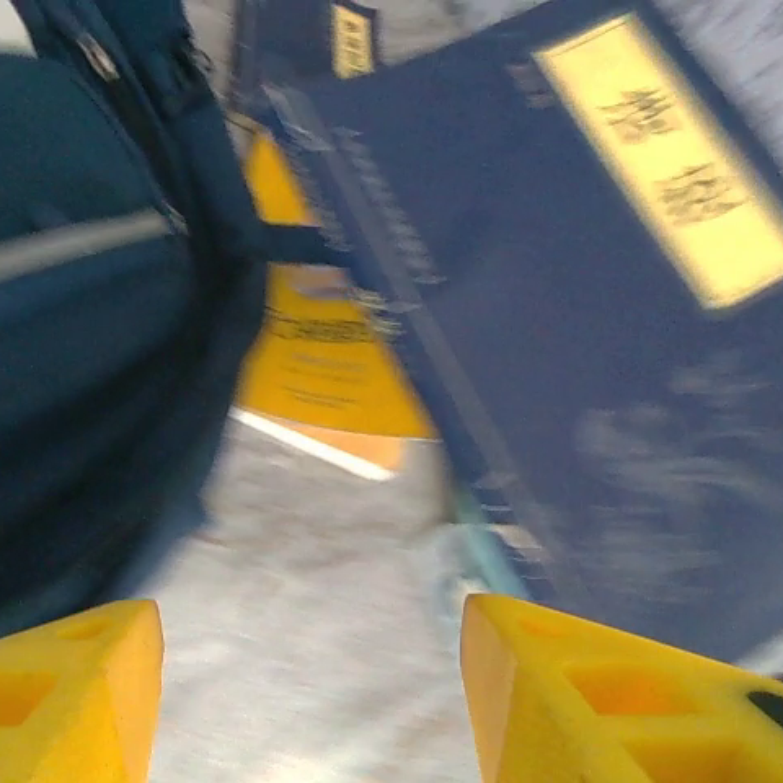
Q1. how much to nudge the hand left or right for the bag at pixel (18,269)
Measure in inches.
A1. 4in left

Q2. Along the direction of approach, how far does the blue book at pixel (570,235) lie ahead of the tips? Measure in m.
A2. 0.11m

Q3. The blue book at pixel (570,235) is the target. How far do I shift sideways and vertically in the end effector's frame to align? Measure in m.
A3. 0.07m right, 0.04m up

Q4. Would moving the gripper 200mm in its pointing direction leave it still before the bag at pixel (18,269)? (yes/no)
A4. No

